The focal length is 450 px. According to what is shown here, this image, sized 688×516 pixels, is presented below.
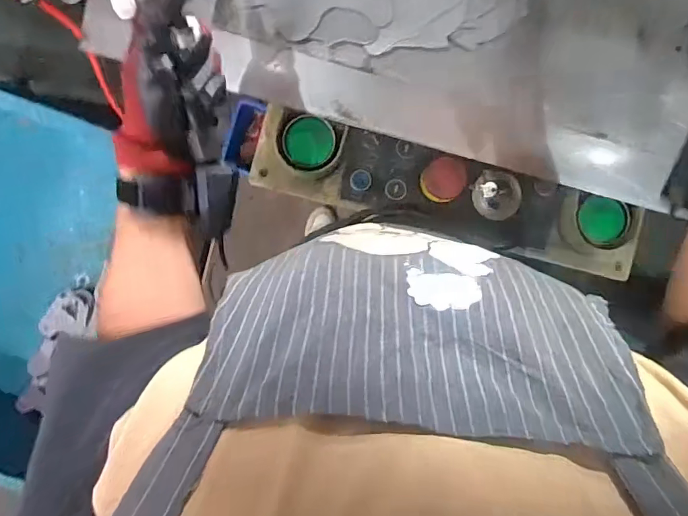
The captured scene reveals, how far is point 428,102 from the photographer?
1.810 feet

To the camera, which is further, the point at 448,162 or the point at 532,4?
the point at 448,162

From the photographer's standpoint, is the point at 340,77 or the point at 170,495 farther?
the point at 340,77

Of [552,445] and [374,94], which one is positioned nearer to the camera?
[552,445]

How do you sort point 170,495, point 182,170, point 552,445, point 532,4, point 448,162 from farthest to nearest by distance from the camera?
point 448,162 → point 532,4 → point 182,170 → point 552,445 → point 170,495

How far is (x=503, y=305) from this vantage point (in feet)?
0.93

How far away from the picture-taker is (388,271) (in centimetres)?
30.9

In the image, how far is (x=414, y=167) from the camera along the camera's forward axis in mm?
632

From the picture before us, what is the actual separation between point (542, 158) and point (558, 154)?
0.02 m

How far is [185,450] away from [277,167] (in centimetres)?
48.3

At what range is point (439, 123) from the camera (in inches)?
22.01

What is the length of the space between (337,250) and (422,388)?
12.0cm

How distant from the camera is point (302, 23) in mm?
532

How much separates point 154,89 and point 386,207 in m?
0.36

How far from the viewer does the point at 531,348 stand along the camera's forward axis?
0.861 ft

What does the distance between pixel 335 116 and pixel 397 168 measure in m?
0.12

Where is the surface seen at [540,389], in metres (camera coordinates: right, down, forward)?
(0.109, 0.073, 0.247)

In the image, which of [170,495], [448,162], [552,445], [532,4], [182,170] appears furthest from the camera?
[448,162]

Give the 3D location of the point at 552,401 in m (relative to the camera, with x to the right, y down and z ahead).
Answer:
(0.113, 0.077, 0.242)

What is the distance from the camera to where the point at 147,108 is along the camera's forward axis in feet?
1.18

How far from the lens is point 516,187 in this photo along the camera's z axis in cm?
63.1

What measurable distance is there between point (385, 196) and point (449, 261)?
33.4 cm

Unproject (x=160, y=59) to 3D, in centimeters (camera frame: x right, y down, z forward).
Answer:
(-14.1, -15.3, 34.9)
